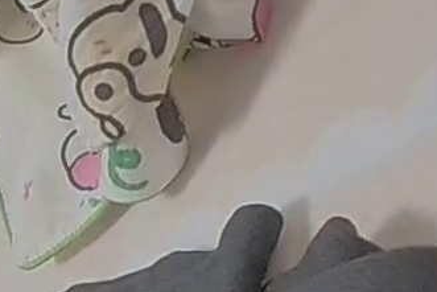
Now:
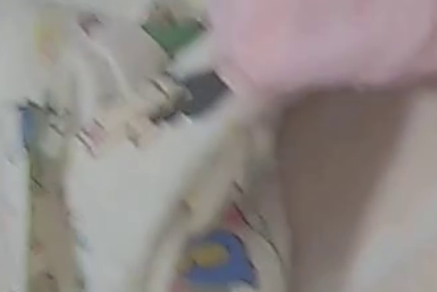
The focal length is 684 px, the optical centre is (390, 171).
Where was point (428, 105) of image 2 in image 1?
out of view
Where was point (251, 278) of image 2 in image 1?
out of view
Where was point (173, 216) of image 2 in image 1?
out of view
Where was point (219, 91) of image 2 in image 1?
out of view
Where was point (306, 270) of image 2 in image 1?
out of view
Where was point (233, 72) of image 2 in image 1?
out of view
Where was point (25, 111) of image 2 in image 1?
out of view
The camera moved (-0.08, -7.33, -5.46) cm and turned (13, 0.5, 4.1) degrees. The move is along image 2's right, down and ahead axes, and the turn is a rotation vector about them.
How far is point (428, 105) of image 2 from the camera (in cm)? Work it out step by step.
In image 1: out of view, so can't triangulate
Depth by eye ≈ 26.7 cm
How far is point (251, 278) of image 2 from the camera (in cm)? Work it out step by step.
In image 1: out of view, so can't triangulate
Depth by eye ≈ 23.5 cm
